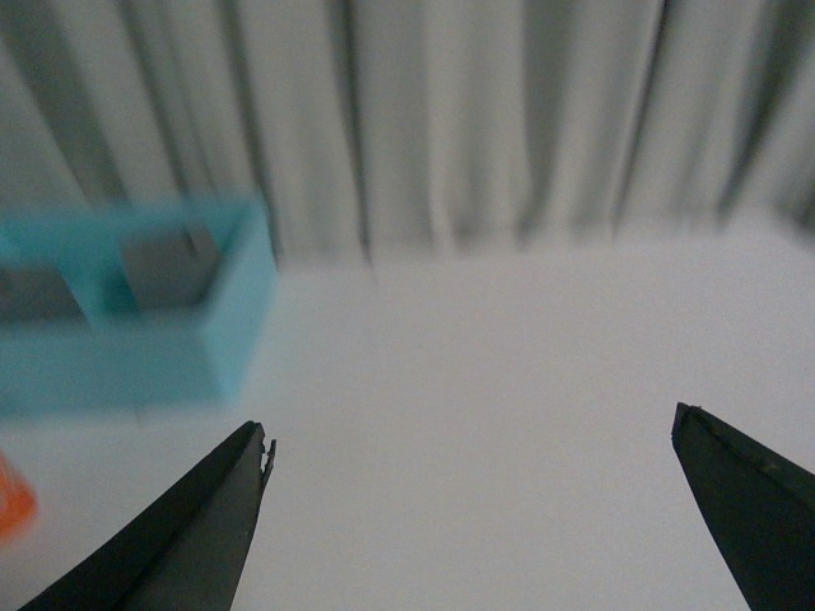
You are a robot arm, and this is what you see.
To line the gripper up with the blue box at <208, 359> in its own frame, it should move 17.3 centimetres left and 17.3 centimetres down.
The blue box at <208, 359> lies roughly 36.0 centimetres from the fingertips.
